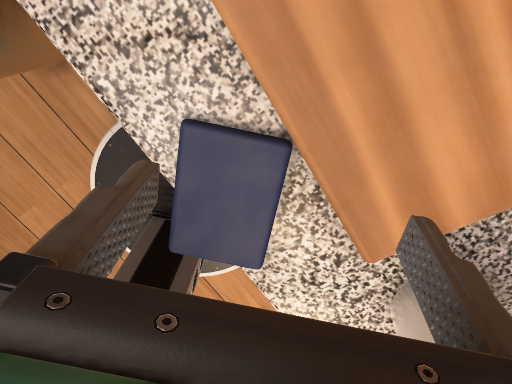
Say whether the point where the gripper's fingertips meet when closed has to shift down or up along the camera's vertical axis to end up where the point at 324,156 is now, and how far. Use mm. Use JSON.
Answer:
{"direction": "up", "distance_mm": 34}

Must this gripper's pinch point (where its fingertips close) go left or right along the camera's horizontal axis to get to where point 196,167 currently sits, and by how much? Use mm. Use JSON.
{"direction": "left", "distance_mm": 60}

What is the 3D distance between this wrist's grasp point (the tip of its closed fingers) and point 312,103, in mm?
123

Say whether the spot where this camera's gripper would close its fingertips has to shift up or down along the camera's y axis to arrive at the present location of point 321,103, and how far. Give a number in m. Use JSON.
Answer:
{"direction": "up", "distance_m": 0.070}

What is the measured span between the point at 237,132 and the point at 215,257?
121 millimetres

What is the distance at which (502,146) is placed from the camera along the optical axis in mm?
264

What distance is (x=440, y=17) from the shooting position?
9.10 inches

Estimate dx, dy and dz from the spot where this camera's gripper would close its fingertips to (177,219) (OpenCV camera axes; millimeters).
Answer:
(-80, 17, 158)

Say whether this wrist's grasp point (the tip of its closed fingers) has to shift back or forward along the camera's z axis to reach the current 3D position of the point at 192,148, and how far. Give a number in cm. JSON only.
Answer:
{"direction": "forward", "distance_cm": 12.7}

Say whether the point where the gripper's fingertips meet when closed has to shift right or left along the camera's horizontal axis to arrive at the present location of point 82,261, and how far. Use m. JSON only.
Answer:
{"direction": "left", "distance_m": 0.058}

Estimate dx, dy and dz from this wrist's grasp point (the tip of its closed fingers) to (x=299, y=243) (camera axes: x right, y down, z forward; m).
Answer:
(0.029, 0.040, 0.173)

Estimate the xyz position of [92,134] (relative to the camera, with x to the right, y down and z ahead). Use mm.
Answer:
(-584, -205, 1314)

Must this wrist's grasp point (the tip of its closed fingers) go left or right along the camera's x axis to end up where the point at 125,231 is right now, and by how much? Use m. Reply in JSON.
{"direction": "left", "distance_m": 0.057}

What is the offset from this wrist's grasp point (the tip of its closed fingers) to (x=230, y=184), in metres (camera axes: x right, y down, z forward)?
(-0.032, -0.013, 0.139)

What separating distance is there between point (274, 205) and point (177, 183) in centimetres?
8.3

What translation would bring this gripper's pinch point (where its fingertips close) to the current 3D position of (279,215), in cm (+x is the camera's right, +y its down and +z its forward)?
(0.9, 1.4, 16.2)

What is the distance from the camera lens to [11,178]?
1425 mm

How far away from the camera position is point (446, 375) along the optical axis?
7.1cm

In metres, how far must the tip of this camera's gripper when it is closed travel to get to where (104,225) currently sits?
0.077

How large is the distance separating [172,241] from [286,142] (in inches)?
5.46
